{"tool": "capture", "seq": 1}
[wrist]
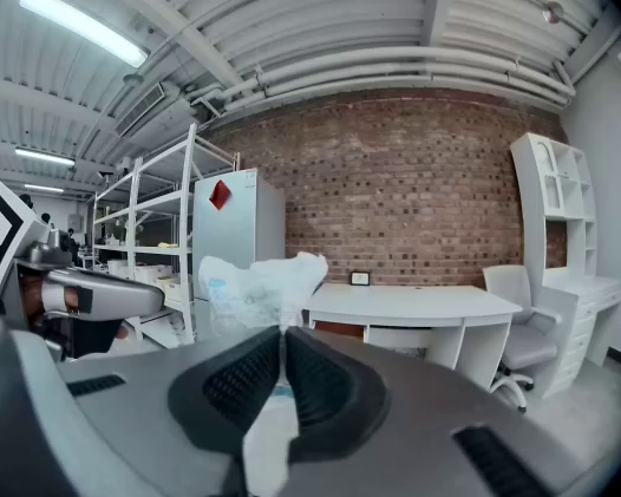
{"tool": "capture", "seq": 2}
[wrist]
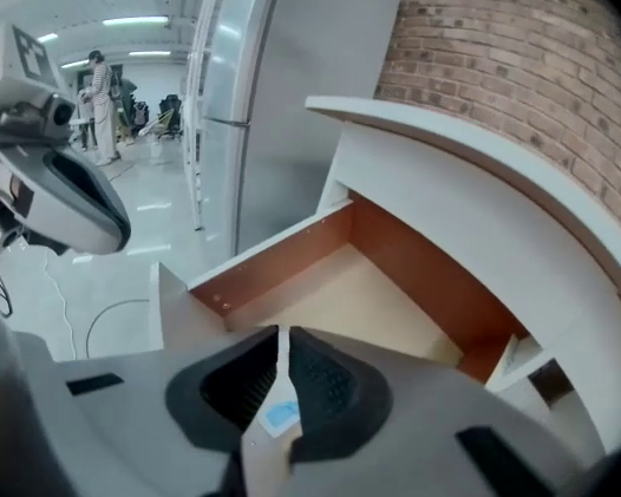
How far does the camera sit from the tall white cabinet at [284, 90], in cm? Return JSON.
{"result_cm": 38.9}
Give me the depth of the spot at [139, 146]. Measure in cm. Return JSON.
{"result_cm": 200.4}
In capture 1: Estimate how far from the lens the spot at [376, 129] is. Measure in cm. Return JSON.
{"result_cm": 138.0}
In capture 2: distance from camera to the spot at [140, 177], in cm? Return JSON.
{"result_cm": 137.3}
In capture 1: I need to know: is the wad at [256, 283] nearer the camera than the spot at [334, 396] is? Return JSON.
{"result": false}
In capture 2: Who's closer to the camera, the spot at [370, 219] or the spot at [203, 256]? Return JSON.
{"result": "spot at [370, 219]"}
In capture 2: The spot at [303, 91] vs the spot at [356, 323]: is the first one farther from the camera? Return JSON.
{"result": true}
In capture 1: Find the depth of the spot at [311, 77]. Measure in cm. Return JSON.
{"result_cm": 122.1}
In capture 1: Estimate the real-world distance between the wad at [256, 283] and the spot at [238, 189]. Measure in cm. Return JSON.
{"result_cm": 103.5}
